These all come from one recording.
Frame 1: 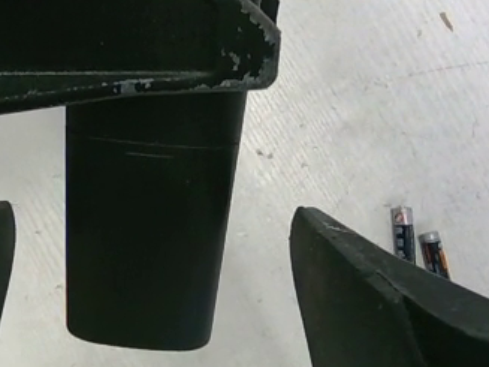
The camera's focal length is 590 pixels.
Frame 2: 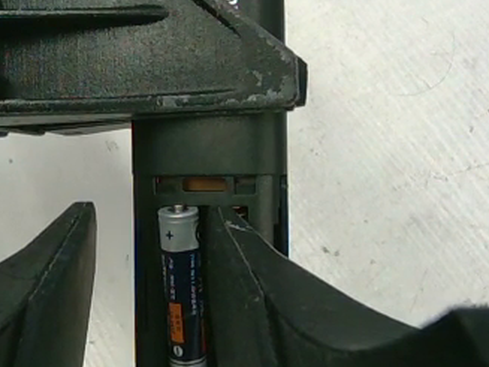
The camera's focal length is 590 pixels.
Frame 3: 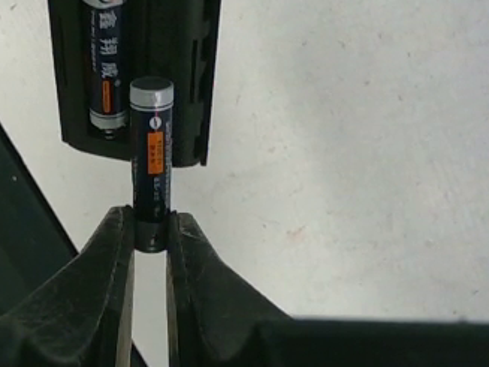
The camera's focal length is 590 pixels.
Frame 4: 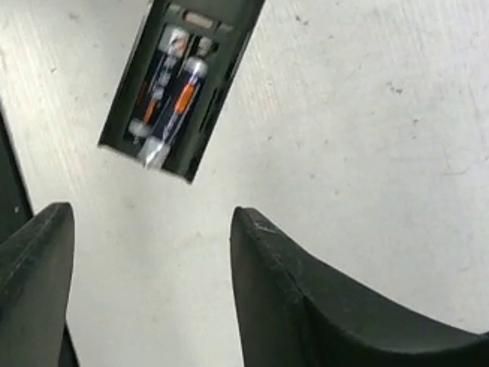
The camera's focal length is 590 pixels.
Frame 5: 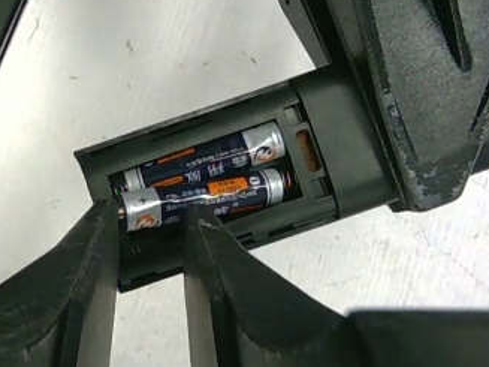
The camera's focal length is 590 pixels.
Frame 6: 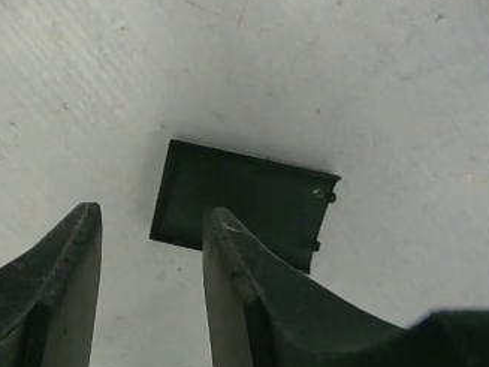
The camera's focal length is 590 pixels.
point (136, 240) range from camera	0.23 m
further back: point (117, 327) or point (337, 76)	Point (117, 327)
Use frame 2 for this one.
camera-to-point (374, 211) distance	0.35 m
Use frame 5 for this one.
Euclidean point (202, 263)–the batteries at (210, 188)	0.05 m
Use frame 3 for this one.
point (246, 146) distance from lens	0.34 m
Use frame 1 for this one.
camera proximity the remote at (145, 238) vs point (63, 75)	Point (63, 75)
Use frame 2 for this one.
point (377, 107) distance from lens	0.37 m
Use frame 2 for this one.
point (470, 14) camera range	0.39 m
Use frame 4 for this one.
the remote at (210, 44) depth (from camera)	0.21 m
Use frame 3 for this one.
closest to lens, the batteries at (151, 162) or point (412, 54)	The batteries at (151, 162)
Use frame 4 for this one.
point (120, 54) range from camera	0.39 m
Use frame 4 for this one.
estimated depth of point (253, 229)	0.13 m
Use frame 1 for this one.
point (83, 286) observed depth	0.15 m
